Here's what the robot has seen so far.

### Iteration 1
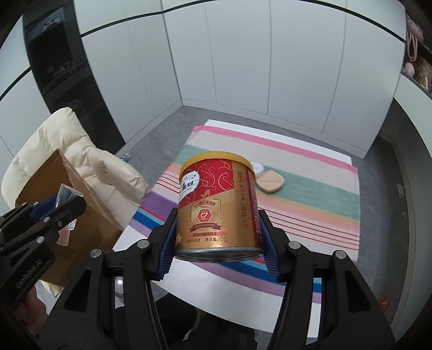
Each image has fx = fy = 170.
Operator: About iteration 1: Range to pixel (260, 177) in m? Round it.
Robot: 0.40

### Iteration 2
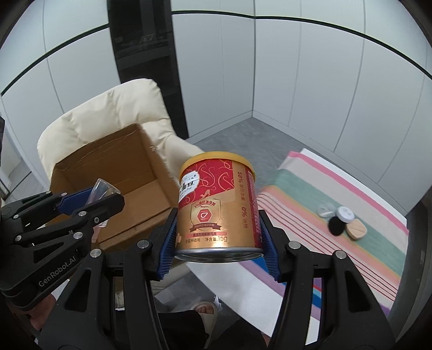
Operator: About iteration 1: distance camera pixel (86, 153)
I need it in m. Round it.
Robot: 0.49
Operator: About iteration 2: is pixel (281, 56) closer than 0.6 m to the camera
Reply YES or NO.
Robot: NO
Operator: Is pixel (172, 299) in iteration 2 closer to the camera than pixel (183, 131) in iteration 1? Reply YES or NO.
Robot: YES
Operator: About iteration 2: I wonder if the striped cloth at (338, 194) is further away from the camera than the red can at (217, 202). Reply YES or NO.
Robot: YES
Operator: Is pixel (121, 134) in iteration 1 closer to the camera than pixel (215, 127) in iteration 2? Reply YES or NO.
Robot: YES
